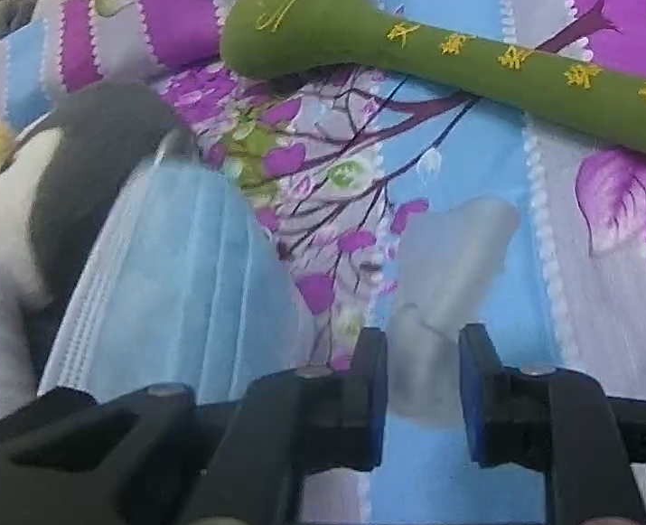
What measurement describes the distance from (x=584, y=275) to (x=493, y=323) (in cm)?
3.7

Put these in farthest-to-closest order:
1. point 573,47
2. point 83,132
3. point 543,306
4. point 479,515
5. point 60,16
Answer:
point 60,16
point 83,132
point 573,47
point 543,306
point 479,515

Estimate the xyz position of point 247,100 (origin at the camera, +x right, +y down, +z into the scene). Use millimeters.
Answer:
(-51, -103, 425)

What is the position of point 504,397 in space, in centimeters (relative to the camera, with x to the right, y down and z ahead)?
(2.8, 2.1, 10.1)

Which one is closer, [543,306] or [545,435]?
[545,435]

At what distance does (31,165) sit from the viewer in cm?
31.8

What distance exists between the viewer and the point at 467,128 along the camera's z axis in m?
0.304

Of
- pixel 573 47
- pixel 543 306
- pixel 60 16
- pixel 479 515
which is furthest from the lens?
pixel 60 16

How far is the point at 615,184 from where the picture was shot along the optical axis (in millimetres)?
236

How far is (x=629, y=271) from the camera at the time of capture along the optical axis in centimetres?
21.5

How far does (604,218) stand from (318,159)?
0.163 metres

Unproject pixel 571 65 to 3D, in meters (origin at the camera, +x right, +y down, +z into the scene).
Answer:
(0.101, -0.080, 0.253)

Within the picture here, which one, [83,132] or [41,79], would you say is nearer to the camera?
[83,132]

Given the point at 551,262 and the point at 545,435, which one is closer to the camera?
the point at 545,435

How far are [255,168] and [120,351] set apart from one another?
212 mm

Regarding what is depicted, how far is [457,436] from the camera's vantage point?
0.219 m

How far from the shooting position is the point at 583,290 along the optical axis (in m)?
0.222

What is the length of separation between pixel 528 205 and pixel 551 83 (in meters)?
0.052

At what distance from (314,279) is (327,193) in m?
0.054

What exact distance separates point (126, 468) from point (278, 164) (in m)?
0.299

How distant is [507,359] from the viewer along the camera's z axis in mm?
225

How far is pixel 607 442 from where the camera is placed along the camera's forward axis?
0.245 ft

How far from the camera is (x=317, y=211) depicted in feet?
1.078
